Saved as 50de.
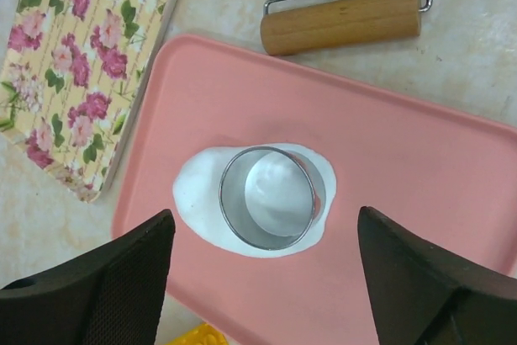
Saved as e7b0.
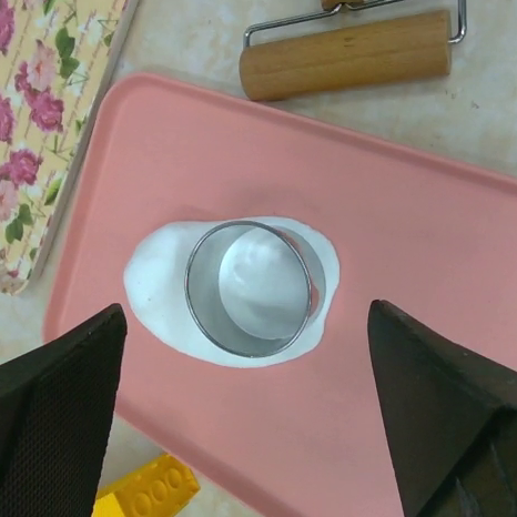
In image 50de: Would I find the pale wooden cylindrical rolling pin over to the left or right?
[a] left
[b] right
b
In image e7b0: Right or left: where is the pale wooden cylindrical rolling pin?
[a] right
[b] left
a
